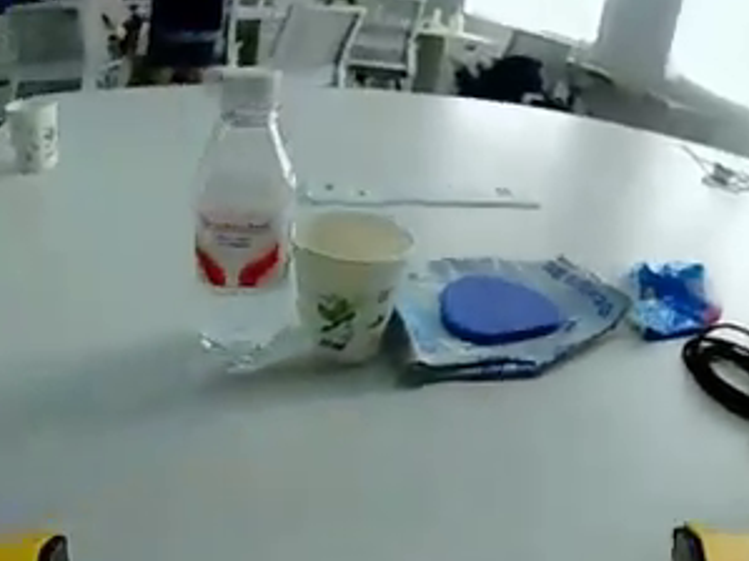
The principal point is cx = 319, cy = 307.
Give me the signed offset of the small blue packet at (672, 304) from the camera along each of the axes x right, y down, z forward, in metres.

(0.317, -0.009, 0.455)

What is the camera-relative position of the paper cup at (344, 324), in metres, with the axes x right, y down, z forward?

(-0.004, 0.007, 0.320)

